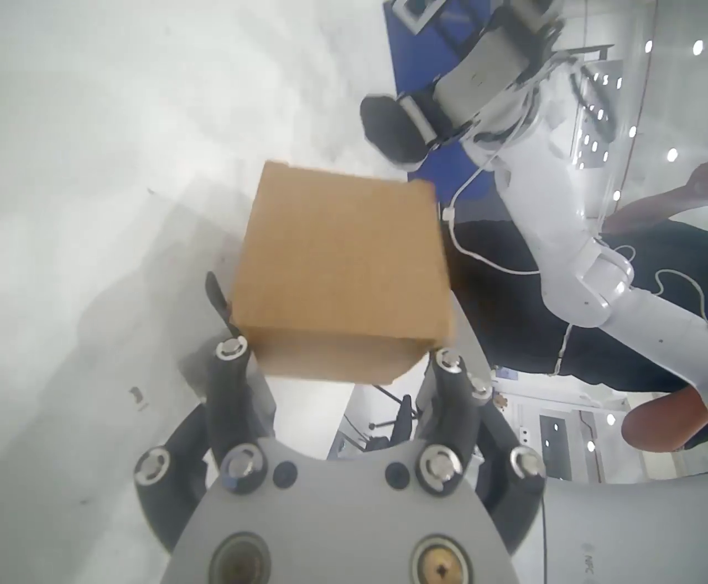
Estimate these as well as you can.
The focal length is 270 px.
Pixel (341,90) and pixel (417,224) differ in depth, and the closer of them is pixel (417,224).
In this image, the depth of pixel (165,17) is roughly 11 cm.
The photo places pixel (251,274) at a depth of 9 cm.
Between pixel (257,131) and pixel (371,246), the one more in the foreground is pixel (371,246).
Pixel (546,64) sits 16 cm from the camera.
